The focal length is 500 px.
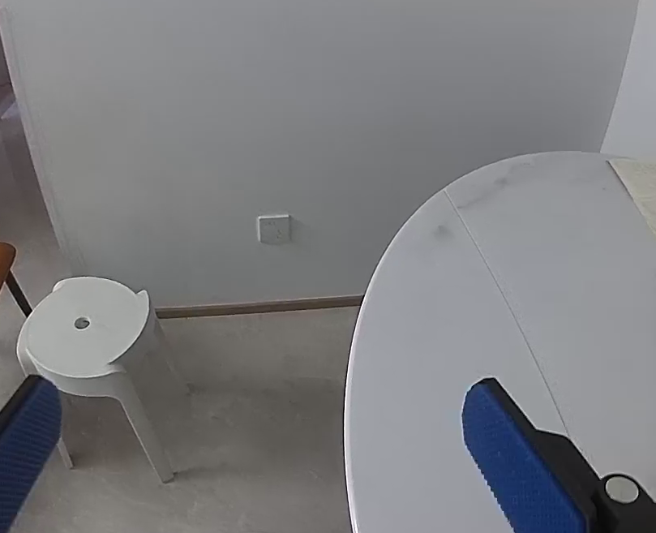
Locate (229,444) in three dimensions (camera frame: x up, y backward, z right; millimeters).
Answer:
(-468, -1229, -246)

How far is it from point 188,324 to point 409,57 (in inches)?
40.19

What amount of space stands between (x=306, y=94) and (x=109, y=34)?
1.584ft

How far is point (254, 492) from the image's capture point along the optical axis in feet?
3.724

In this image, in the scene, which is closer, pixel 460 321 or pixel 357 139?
pixel 460 321

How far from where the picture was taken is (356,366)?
528 mm

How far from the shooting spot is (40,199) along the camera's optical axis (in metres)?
1.998

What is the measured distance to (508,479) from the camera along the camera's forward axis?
0.304ft

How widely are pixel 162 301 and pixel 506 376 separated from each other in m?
1.215

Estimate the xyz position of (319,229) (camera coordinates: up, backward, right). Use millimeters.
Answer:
(103, -1412, -25)

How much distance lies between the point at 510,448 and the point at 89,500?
1268mm

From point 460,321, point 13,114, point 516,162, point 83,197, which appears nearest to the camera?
point 460,321

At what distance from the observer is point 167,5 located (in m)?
0.931

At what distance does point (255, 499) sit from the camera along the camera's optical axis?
111.8 cm

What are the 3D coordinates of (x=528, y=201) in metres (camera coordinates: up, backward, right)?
(0.106, -0.794, 0.341)

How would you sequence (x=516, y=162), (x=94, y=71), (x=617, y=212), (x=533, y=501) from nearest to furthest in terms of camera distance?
1. (x=533, y=501)
2. (x=617, y=212)
3. (x=516, y=162)
4. (x=94, y=71)

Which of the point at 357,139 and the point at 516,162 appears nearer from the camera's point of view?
the point at 516,162

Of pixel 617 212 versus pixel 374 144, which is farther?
pixel 374 144

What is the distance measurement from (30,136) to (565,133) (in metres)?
1.473

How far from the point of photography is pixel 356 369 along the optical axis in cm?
52.4

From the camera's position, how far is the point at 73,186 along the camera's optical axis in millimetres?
1177

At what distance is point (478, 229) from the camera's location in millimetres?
722

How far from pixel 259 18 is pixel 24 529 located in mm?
1355
